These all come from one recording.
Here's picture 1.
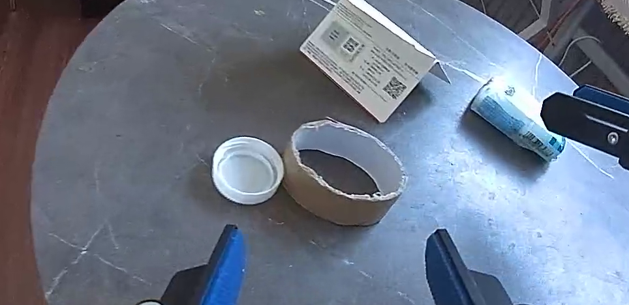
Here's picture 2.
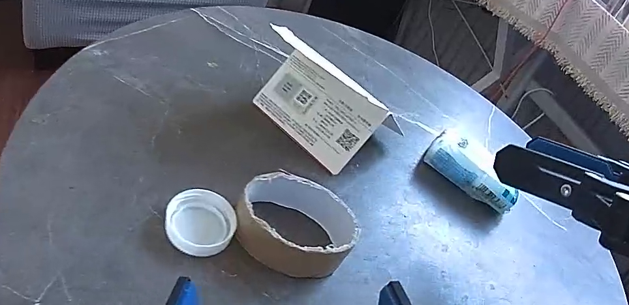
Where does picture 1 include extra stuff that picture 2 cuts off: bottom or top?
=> bottom
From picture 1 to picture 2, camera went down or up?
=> up
